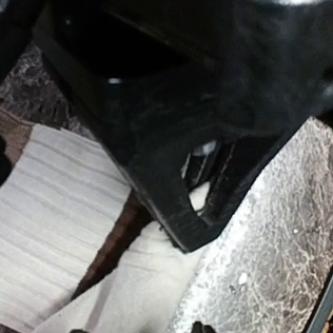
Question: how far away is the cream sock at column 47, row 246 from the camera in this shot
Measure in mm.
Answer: ~127 millimeters.

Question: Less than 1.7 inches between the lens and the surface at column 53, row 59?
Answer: No.

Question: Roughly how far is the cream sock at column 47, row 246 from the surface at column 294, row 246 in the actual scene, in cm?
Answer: ~10.8 centimeters.

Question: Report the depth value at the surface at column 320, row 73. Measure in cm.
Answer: ~2.9 centimeters.

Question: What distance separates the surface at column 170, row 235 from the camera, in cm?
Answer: ~10.7 centimeters.

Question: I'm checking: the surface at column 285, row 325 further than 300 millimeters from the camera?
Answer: No.

